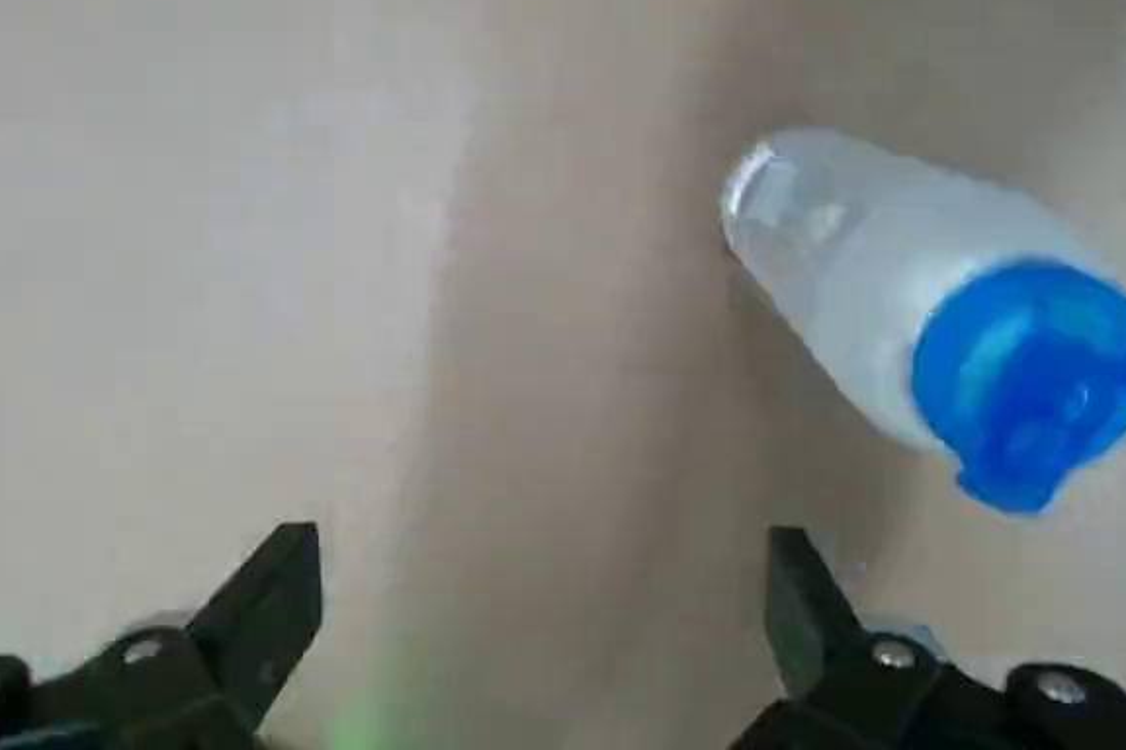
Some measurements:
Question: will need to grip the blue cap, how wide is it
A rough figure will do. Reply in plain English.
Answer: Around 60 millimetres across.

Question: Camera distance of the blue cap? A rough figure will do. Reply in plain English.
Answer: Somewhere near 193 millimetres.

